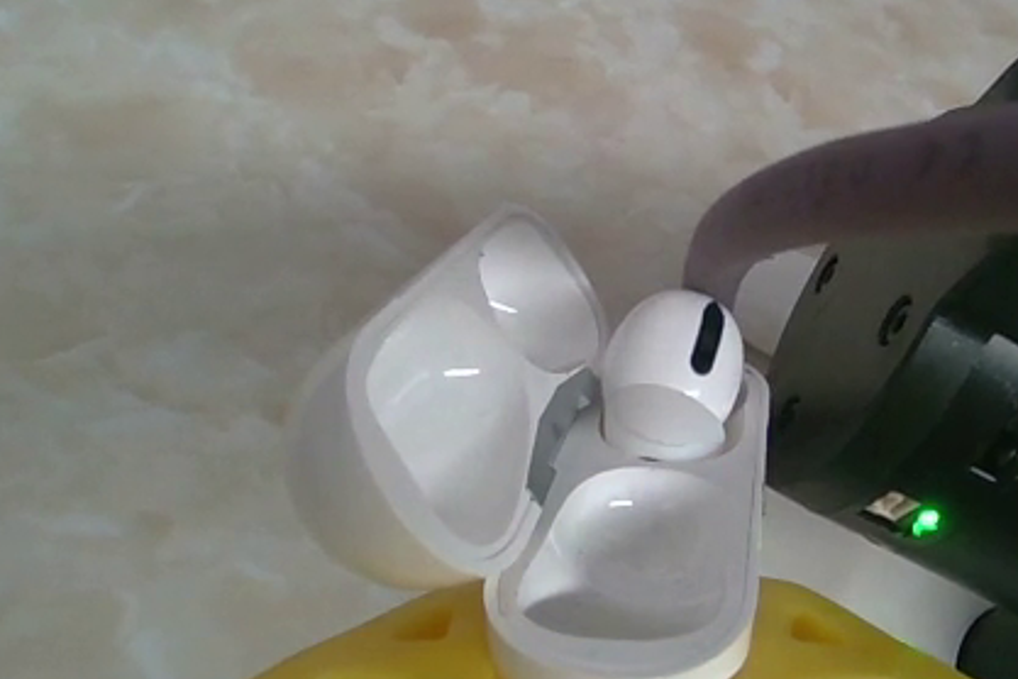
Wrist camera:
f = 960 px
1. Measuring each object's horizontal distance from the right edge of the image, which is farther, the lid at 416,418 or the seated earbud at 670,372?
the lid
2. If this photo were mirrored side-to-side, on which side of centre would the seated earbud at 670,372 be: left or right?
left
